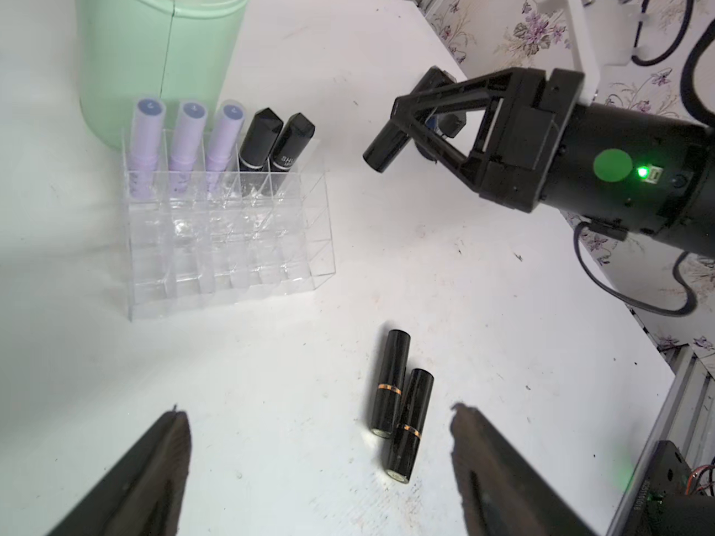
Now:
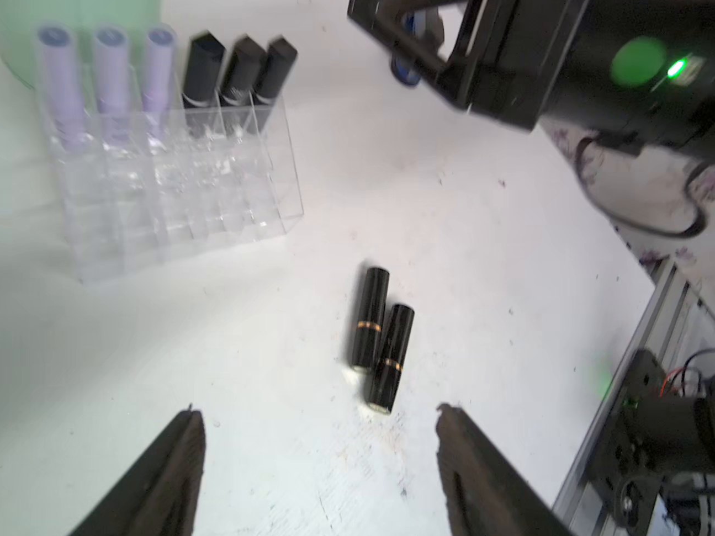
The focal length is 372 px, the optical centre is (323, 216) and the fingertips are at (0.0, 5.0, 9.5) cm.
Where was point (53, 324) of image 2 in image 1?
[99, 355]
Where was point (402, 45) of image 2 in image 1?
[433, 142]
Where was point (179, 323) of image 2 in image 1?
[211, 367]
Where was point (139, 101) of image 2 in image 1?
[203, 162]
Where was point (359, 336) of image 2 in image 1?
[379, 399]
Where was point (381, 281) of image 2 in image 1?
[402, 343]
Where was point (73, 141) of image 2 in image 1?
[140, 191]
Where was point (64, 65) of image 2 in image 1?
[151, 130]
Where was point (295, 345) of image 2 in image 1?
[317, 401]
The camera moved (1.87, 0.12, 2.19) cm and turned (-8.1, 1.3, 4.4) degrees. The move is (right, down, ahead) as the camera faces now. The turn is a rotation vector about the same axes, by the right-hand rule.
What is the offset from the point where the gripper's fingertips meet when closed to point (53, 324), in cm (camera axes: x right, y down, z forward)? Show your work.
Match in image 1: (99, 355)
Lens distortion: small
Corrected for the turn = (99, 355) rotated by (8.1, -1.3, -4.4) degrees = (107, 315)
Parallax in x = 107 − 53 = 54 px
Pixels from centre = 107 − 323 = -216 px
Depth = (focal length × move right − pixels from centre × move ahead) / parallax = (372 × 1.87 − (-216) × 2.19) / 54 = (695.64 − (-473.04)) / 54 = 1168.68 / 54 = 21.6 cm
Right of the camera ≈ -15.7 cm
Down from the camera ≈ 5.9 cm
From the fingertips = (right, down, depth) − fingertips = (-15.7, 5.9, 21.6) − (0.0, 5.0, 9.5) = (-15.7, 0.9, 12.1) cm
If I closed now, would that point be between the fingertips? no
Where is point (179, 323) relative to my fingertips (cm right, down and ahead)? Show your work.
Match in image 1: (211, 367)
Lens distortion: small
Corrected for the turn = (211, 367) rotated by (8.1, -1.3, -4.4) degrees = (217, 317)
Parallax in x = 217 − 179 = 38 px
Pixels from centre = 217 − 323 = -106 px
Depth = (focal length × move right − pixels from centre × move ahead) / parallax = (372 × 1.87 − (-106) × 2.19) / 38 = (695.64 − (-232.14)) / 38 = 927.78 / 38 = 24.4 cm
Right of the camera ≈ -9.5 cm
Down from the camera ≈ 6.6 cm
From the fingertips = (right, down, depth) − fingertips = (-9.5, 6.6, 24.4) − (0.0, 5.0, 9.5) = (-9.5, 1.6, 14.9) cm
If I closed now, would that point be between the fingertips? no
